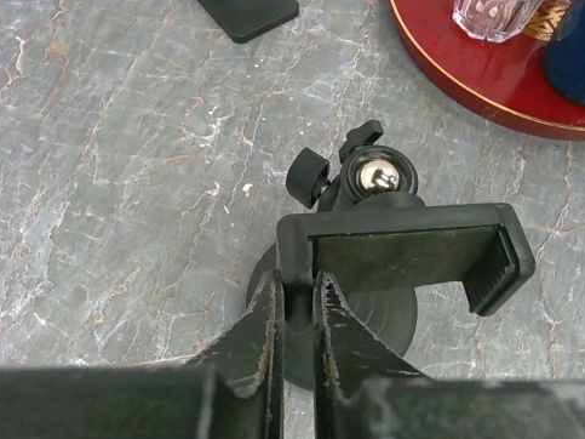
Operator: I'd like the distance from the camera to the point at (233, 60). Measure in m. Leave out the unit.
Robot: 0.407
Operator: Compare the depth of the point at (166, 134) and the point at (380, 256). Which is farther?
Robot: point at (166, 134)
Operator: Of the point at (225, 313) and the point at (549, 102), which lies nearer to the camera?
Robot: point at (225, 313)
Operator: From the point at (166, 134), how far is the point at (549, 102)? Measure in m. Leave out the unit.
Robot: 0.316
Operator: How far does the camera sit from the point at (504, 62)? Measure in m. Leave out the unit.
Robot: 0.409
